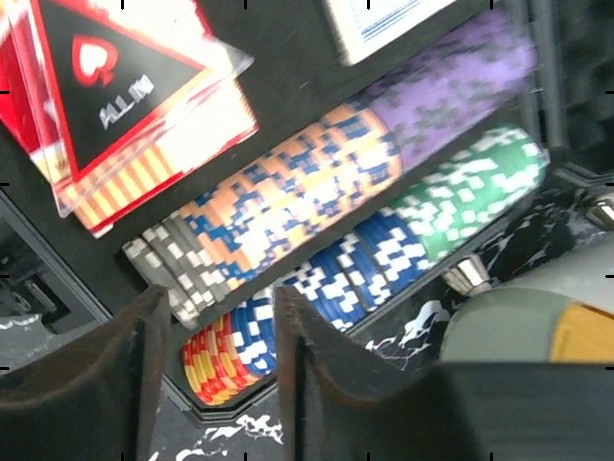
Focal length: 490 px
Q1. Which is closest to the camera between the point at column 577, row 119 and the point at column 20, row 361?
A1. The point at column 20, row 361

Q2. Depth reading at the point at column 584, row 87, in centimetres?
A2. 25.2 cm

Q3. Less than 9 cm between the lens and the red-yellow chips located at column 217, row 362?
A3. No

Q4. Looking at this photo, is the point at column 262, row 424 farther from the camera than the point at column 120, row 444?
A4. Yes

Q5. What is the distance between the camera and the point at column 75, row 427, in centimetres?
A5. 6.1 cm

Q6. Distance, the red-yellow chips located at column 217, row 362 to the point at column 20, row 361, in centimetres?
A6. 10.2 cm

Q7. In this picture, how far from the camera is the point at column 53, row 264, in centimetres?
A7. 15.5 cm

